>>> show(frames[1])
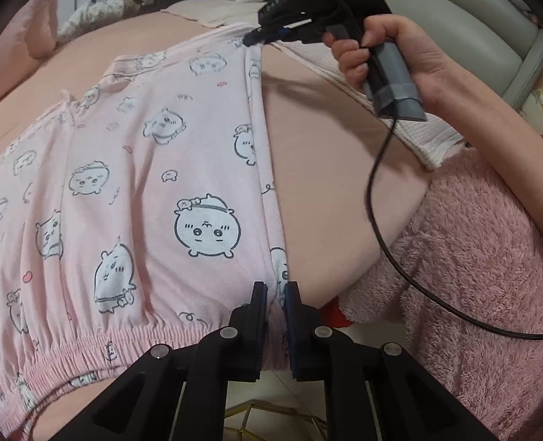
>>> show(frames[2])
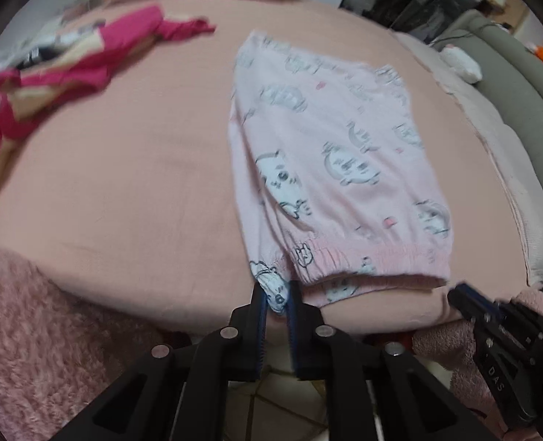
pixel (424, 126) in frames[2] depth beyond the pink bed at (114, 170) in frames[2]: 14.2 cm
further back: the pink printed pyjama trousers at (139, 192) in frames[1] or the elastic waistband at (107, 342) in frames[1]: The pink printed pyjama trousers
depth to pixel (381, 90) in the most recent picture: 26.0 cm
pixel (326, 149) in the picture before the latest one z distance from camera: 20.8 cm
